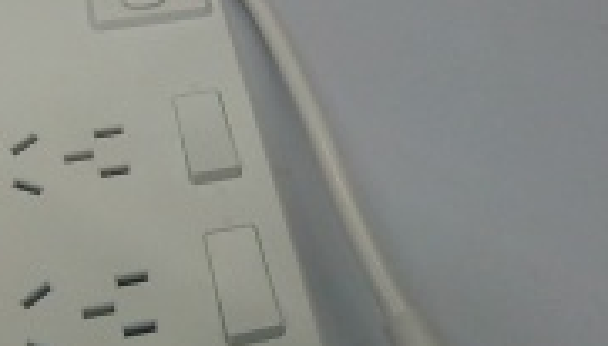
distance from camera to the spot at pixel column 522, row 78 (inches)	10.3
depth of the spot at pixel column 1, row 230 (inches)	7.2
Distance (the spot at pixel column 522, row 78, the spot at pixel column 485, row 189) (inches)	1.9
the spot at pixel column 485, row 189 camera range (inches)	9.3
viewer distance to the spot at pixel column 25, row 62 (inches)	8.2
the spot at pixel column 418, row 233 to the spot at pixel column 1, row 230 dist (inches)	4.7
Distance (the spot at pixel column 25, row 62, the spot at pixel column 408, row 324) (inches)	5.1
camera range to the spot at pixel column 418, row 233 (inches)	8.9
